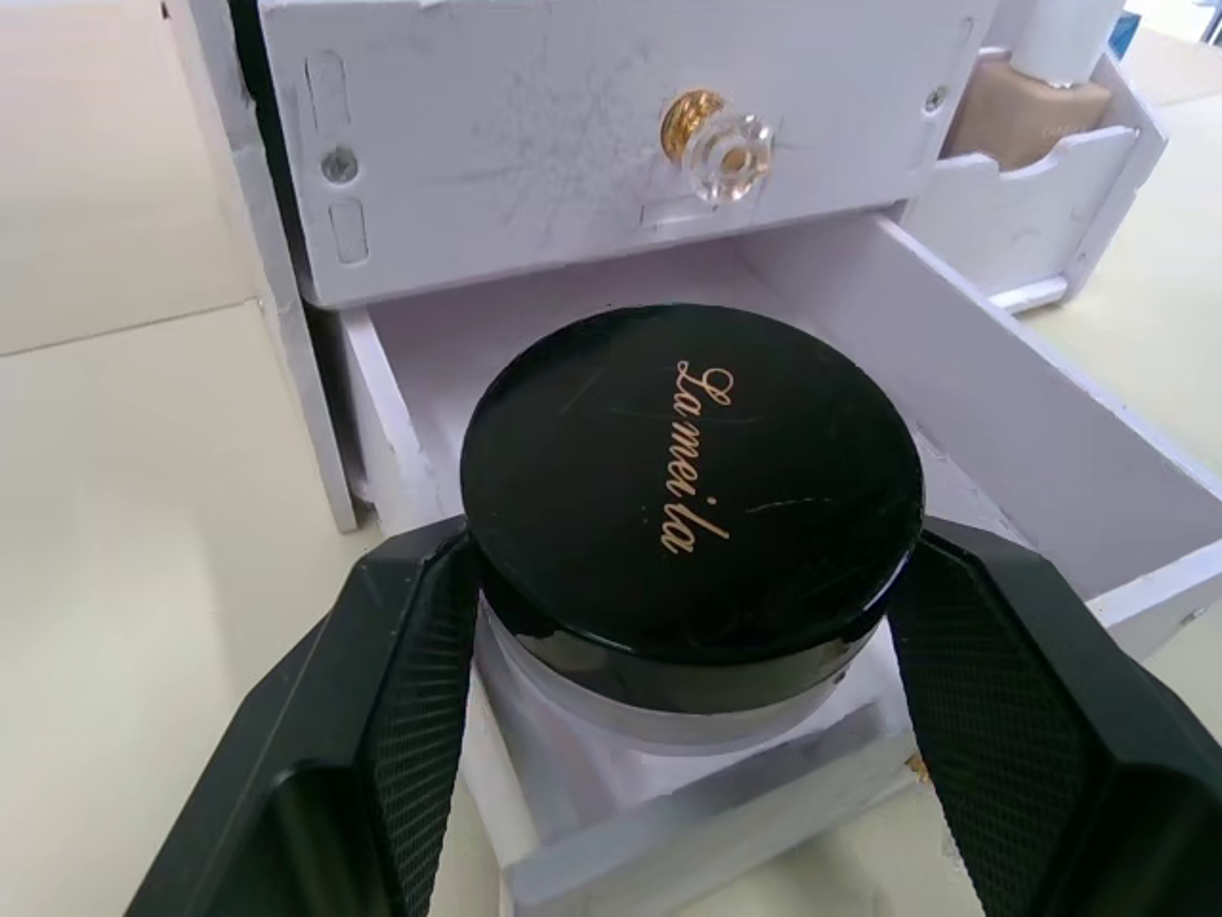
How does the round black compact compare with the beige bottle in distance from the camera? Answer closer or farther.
Closer

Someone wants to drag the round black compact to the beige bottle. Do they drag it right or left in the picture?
Right

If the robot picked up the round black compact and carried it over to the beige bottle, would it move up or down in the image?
Up

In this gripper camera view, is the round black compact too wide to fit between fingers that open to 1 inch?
Yes

